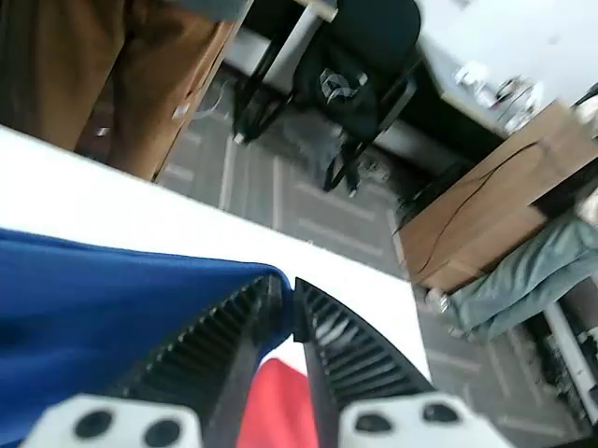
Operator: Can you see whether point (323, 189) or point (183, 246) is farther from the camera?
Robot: Point (323, 189)
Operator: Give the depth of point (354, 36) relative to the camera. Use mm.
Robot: Approximately 1850 mm
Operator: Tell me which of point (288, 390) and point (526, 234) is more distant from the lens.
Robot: Point (526, 234)
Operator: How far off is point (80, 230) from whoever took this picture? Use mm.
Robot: Approximately 446 mm
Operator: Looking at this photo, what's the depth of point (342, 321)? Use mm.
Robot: Approximately 107 mm
